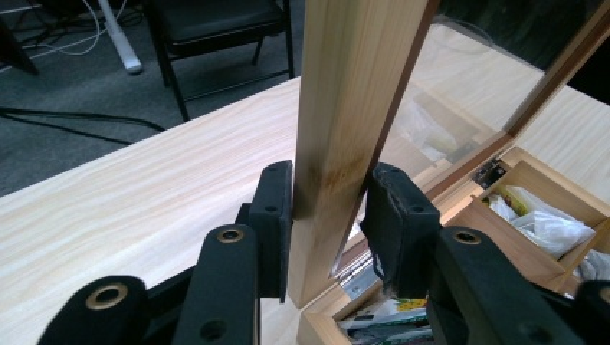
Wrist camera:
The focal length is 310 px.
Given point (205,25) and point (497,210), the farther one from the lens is point (205,25).
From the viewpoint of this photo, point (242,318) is 1.9 inches away.
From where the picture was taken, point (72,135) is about 46.5 inches away.
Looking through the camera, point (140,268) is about 10.1 inches away.
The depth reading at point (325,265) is 5.9 inches.
